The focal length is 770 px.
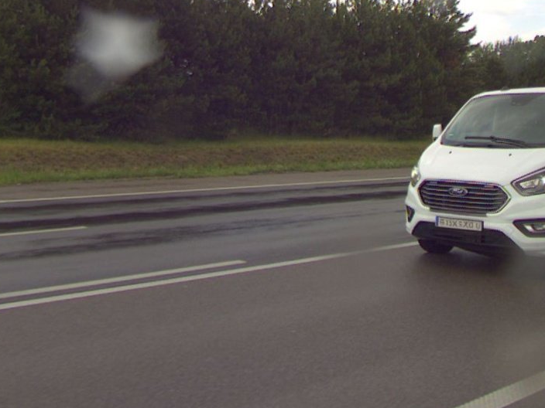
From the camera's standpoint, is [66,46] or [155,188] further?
[66,46]

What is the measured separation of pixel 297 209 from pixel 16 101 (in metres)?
16.6

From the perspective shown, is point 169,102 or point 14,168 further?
point 169,102

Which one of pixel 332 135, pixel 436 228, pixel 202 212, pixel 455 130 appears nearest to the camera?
pixel 436 228

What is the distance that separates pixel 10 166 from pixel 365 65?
23621 mm

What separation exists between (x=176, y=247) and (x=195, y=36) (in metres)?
23.4

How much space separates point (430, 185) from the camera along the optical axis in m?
9.01

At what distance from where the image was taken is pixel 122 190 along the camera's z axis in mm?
16257

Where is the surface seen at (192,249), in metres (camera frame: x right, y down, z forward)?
(-0.96, 0.52, 9.20)

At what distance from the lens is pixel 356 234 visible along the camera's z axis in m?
10.7

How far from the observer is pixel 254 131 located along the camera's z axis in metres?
36.7

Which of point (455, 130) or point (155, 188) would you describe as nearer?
point (455, 130)

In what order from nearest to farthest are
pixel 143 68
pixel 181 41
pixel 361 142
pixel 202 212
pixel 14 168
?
pixel 202 212 → pixel 14 168 → pixel 143 68 → pixel 181 41 → pixel 361 142

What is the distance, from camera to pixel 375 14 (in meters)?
41.0

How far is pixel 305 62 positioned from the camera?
1460 inches

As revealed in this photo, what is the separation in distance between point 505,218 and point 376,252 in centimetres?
160

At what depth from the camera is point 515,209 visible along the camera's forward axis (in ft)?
26.9

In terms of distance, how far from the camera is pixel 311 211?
43.5ft

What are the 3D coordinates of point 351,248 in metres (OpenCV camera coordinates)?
(0.96, 0.51, 9.59)

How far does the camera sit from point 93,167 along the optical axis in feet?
79.1

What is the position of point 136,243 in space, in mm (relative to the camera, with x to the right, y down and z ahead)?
(-1682, 465, 9490)

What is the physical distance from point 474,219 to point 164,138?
2205 centimetres

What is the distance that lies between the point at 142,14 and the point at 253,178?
11507mm
